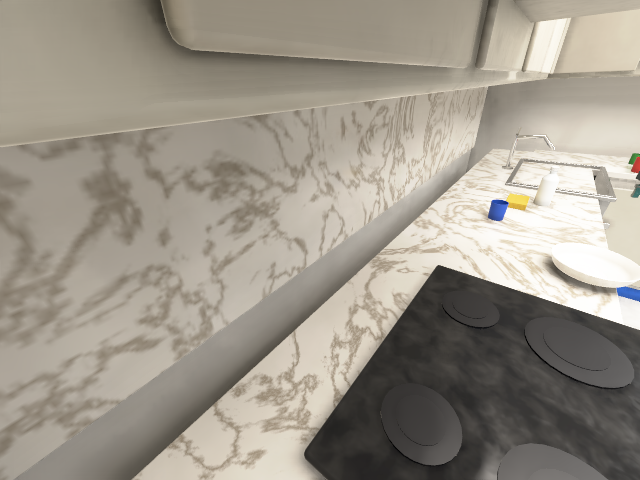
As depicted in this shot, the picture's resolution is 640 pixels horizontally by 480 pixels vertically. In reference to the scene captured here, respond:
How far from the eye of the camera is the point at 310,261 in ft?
3.23

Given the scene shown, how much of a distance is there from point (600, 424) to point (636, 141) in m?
2.79

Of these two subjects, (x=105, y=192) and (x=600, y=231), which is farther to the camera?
(x=600, y=231)

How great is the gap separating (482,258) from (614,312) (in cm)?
35.2

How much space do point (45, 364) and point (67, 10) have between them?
585 millimetres

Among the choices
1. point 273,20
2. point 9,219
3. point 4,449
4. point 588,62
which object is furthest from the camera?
point 588,62

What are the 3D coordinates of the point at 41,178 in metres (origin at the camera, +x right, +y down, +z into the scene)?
(-0.392, -0.087, 0.389)

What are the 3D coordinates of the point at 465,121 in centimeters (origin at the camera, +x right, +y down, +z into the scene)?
(111.7, -91.0, 211.9)

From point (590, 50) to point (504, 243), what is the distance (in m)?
1.82

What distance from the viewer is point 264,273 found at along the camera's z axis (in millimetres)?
810

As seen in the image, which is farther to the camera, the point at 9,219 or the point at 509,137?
the point at 509,137

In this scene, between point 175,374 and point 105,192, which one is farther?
point 175,374

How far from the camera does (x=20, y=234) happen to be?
0.39 m

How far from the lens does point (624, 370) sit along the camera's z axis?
57.3 cm

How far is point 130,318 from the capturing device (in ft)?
1.78

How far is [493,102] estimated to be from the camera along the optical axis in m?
2.60

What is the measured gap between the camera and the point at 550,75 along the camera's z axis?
201.3cm

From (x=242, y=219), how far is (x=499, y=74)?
726 millimetres

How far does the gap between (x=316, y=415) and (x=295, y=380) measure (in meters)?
0.09

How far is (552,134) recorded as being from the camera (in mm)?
2431

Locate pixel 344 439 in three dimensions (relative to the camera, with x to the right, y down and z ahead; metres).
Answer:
(0.043, 0.349, 0.483)

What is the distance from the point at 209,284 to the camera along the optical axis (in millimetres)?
667

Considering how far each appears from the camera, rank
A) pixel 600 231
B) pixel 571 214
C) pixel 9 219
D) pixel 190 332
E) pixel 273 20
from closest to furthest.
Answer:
pixel 273 20 < pixel 9 219 < pixel 190 332 < pixel 600 231 < pixel 571 214
